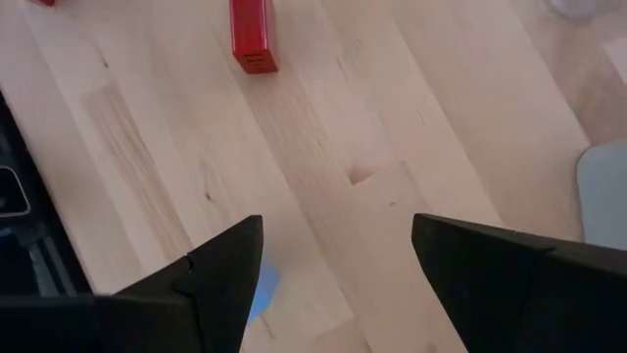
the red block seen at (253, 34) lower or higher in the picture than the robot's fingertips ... Higher.
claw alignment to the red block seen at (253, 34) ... Left 5.3 cm, then up 7.1 cm.
